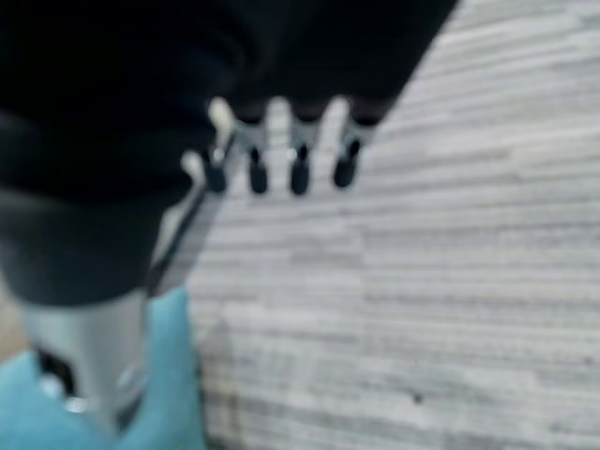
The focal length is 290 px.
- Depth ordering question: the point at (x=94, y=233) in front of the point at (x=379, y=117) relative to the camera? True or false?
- True.
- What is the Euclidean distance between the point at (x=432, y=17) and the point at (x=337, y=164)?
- 2.5 in.
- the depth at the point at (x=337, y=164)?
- 5.0 in.
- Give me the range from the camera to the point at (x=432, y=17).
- 2.7 in.
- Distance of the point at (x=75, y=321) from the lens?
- 2.9 in.
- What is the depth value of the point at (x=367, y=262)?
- 18.9 in.
